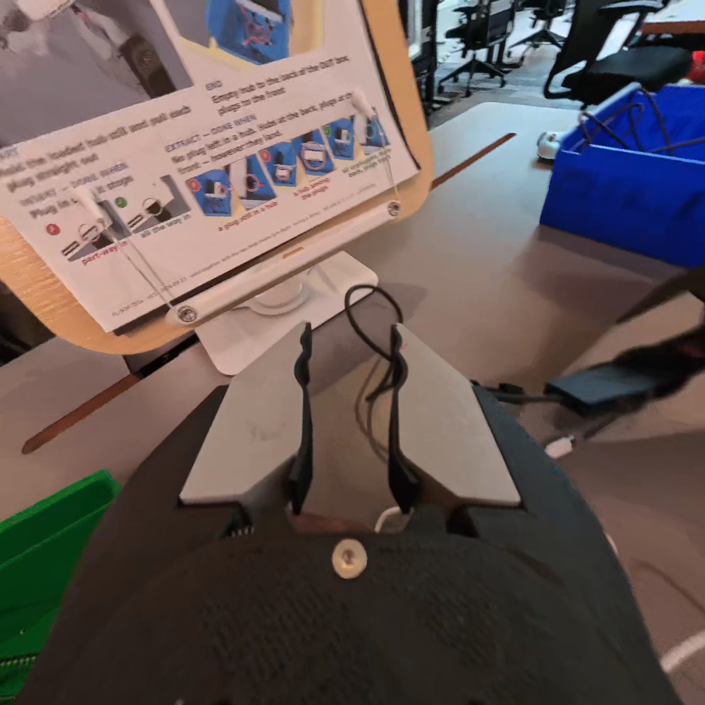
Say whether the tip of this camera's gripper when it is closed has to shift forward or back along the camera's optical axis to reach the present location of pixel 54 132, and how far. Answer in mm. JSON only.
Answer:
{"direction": "forward", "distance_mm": 21}

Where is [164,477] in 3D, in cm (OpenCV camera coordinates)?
(-4.2, 2.8, 6.6)

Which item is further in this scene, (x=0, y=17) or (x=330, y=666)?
(x=0, y=17)

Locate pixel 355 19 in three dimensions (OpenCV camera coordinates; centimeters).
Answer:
(0.3, -25.9, 23.0)

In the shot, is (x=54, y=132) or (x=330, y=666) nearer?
(x=330, y=666)

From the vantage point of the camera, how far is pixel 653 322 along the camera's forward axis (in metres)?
0.20

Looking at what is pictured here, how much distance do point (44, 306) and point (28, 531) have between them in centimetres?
13.2

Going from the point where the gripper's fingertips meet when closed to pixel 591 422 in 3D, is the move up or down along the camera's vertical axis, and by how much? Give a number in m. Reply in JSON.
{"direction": "down", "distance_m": 0.072}

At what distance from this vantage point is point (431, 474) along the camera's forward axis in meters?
0.07

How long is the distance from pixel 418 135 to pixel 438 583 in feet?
1.10

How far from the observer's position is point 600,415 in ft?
0.57

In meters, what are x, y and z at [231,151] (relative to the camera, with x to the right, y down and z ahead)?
(-0.087, -0.144, 0.212)

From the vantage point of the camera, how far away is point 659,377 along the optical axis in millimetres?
187

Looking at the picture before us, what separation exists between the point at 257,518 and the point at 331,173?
0.26 m

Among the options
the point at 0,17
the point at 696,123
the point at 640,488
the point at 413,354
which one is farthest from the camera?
the point at 696,123

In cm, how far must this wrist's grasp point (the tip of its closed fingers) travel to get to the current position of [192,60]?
20.7

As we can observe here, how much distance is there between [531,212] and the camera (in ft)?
1.41

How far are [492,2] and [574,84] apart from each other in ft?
6.25

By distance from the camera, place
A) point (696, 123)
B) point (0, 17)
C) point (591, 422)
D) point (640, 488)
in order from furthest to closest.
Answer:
point (696, 123), point (591, 422), point (640, 488), point (0, 17)

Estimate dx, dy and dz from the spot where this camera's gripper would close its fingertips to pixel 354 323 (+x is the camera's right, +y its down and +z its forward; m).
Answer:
(0.002, -0.018, 0.179)

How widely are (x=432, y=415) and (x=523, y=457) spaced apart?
0.076ft

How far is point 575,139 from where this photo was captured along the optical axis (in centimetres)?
35.5

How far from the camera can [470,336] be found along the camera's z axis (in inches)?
12.29

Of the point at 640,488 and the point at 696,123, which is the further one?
the point at 696,123

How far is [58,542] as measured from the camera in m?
0.18

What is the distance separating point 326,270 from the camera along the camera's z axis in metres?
0.41

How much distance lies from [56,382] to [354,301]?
0.37 meters
